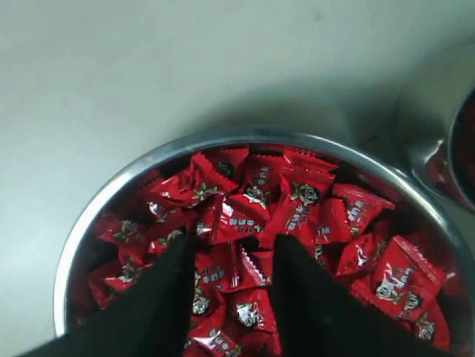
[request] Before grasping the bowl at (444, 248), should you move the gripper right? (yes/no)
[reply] Yes
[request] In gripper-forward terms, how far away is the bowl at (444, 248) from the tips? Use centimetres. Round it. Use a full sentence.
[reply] In the pointing direction, the distance still to close between the jaws and the bowl at (444, 248) is 5 cm.
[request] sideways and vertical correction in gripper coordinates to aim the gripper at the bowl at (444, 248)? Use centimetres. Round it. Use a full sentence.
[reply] The in-plane displacement from the gripper axis to the bowl at (444, 248) amounts to 10 cm to the right and 3 cm down.
